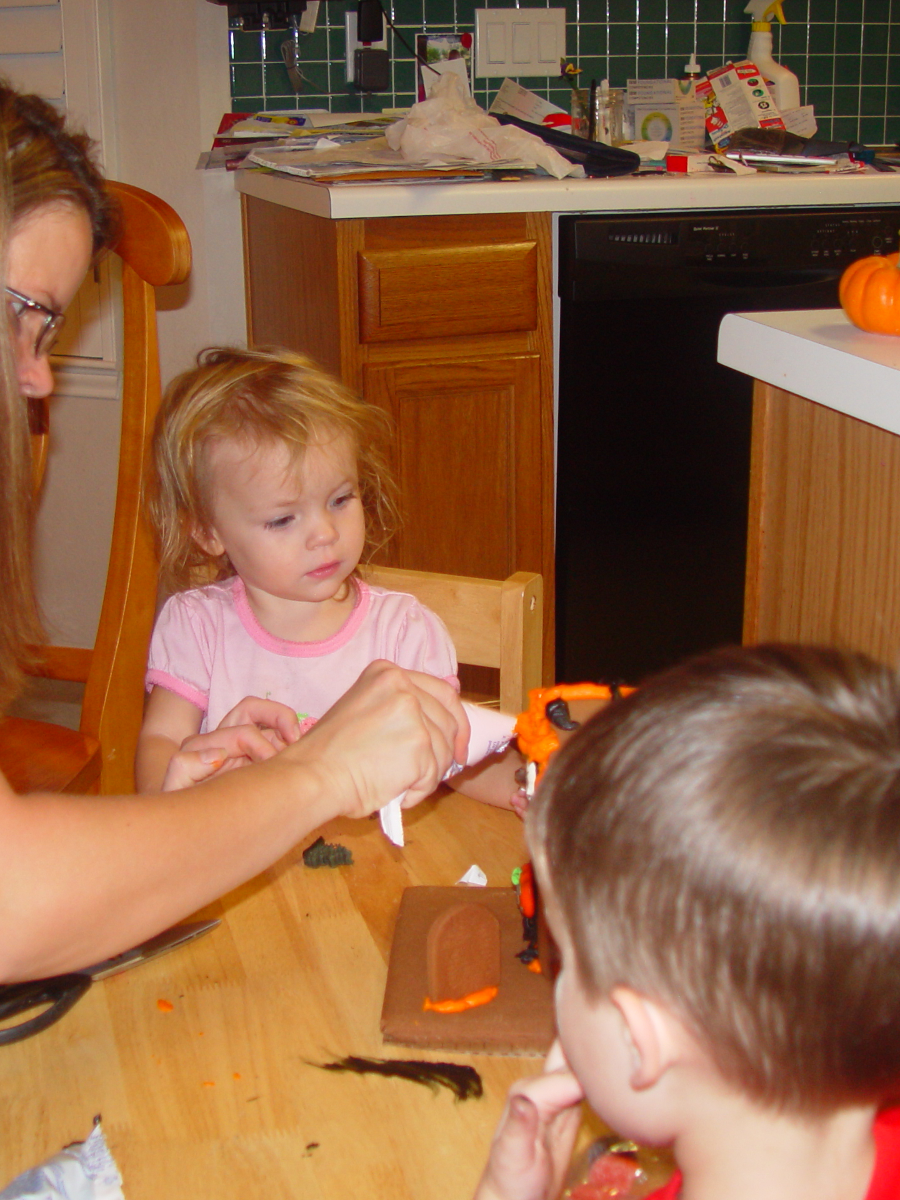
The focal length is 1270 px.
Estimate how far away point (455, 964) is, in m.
0.72
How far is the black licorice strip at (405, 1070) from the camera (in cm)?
69.0
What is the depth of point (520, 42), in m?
2.80
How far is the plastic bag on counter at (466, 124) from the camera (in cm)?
229.9
